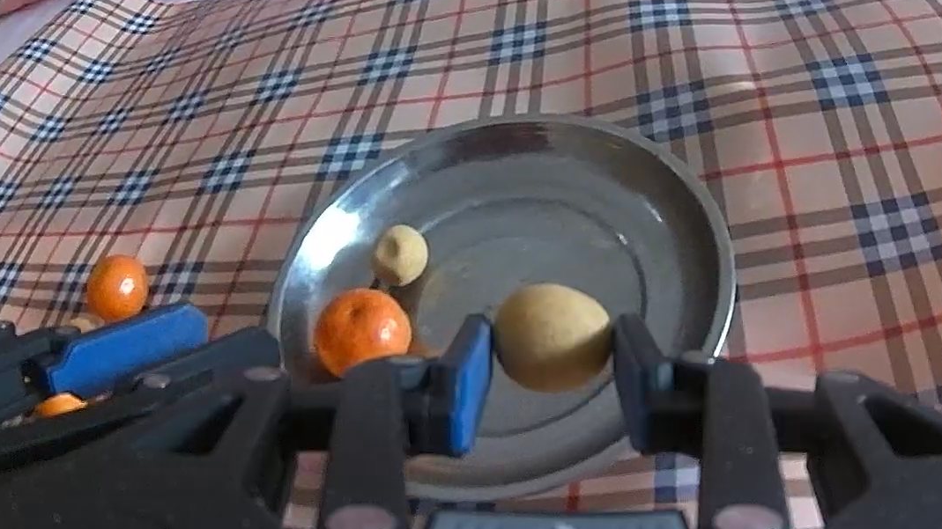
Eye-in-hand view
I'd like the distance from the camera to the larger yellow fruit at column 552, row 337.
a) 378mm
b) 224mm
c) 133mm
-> c
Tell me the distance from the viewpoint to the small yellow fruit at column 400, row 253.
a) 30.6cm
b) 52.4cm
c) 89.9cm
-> a
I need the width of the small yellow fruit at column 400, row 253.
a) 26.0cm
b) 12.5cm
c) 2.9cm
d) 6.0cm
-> c
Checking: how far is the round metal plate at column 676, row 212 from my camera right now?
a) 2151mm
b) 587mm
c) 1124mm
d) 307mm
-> d
